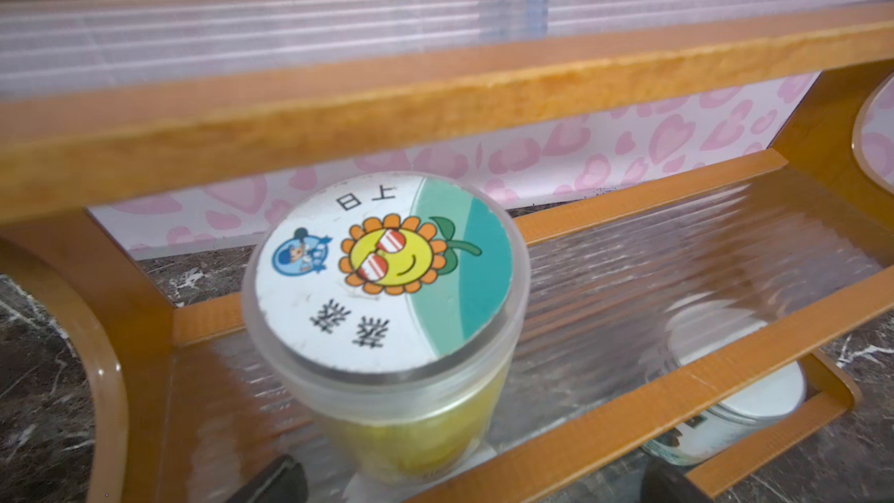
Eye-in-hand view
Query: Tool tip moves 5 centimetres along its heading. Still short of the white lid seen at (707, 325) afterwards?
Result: Yes
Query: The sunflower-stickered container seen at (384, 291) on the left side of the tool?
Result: Yes
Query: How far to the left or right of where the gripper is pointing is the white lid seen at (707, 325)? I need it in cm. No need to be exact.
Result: right by 13
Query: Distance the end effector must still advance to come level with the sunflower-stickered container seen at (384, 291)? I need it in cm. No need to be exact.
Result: 2
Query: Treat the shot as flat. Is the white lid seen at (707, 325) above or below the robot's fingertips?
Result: Above
